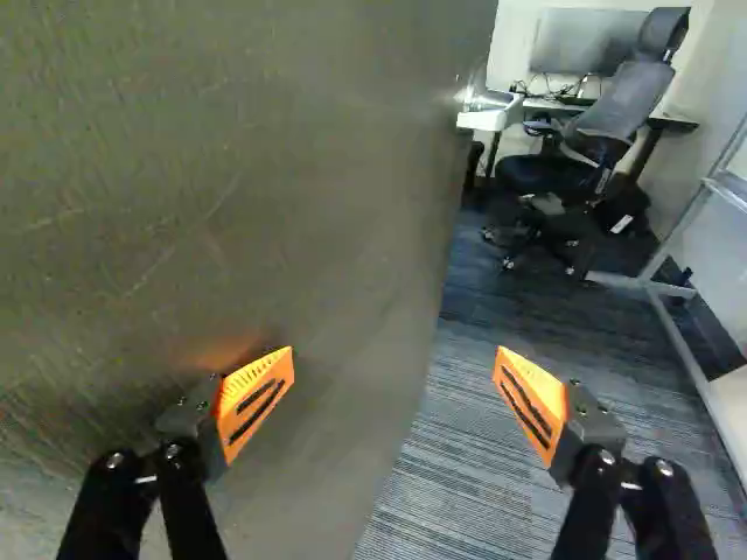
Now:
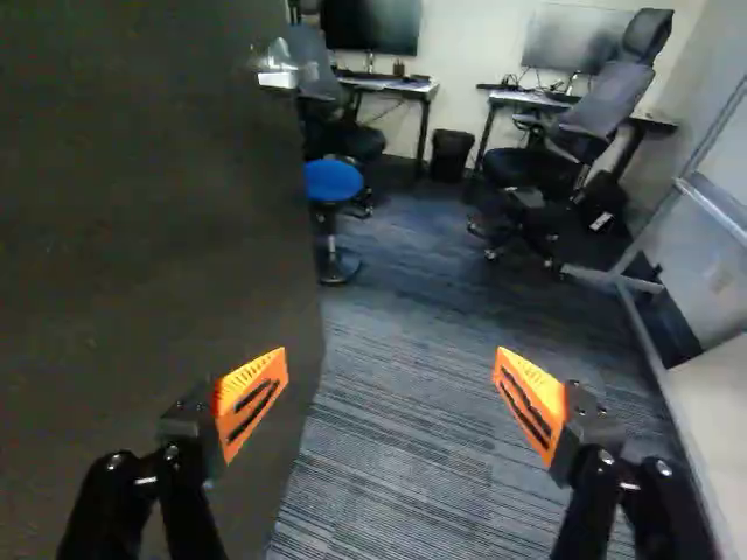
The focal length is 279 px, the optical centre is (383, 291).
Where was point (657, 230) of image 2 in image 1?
[686, 232]
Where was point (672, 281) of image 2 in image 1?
[704, 286]
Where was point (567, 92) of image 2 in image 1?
[578, 96]
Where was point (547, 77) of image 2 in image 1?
[557, 82]
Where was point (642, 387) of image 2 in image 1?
[683, 402]
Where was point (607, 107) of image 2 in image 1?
[626, 109]
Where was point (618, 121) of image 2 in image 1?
[638, 122]
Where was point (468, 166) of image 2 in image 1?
[479, 174]
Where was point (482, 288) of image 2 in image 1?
[503, 300]
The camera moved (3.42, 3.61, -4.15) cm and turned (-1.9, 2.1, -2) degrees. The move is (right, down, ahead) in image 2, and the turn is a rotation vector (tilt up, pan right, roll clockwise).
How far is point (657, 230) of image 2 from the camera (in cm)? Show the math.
In image 1: (686, 232)
Lens distortion: too large to triangulate
Depth ≈ 171.3 cm
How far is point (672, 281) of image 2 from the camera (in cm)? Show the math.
In image 1: (704, 286)
Lens distortion: too large to triangulate
Depth ≈ 151.1 cm
